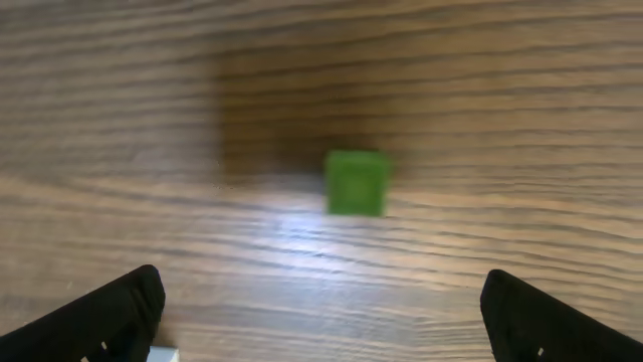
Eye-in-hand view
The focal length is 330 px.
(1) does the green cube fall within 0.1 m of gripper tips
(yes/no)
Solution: Yes
